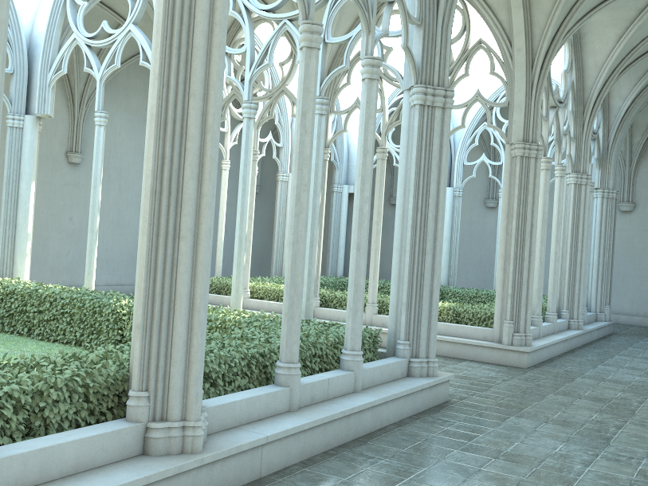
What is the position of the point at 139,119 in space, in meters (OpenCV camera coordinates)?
(-5.73, -3.86, 21.82)

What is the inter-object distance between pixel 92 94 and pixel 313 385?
15383mm

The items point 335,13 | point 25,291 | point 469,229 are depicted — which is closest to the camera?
point 335,13

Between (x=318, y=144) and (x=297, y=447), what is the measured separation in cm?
501

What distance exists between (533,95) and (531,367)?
4.97 metres

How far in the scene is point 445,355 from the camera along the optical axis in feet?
44.4

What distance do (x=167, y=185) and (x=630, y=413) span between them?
7.26 meters

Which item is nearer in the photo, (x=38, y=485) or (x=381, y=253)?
(x=38, y=485)

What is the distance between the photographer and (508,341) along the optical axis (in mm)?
12942

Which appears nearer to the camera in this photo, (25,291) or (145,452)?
(145,452)

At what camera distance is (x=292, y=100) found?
16036 millimetres

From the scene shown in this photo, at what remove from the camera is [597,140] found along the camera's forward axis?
63.7 ft

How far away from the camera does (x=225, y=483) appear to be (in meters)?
5.42

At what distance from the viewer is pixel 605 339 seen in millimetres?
18558

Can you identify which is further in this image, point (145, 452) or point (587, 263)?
point (587, 263)

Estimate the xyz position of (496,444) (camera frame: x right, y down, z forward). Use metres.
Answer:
(1.79, 2.09, 7.42)

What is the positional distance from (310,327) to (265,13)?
4.83 m

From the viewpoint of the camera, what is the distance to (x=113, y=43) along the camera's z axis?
12.4m

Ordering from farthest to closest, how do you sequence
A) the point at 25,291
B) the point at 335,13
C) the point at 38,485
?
the point at 25,291 → the point at 335,13 → the point at 38,485

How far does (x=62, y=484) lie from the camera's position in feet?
14.2

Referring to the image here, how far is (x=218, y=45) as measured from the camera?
519 centimetres

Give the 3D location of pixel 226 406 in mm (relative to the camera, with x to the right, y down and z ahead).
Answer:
(-808, 1359, 5856)

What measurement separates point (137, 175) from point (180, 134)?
17.4m
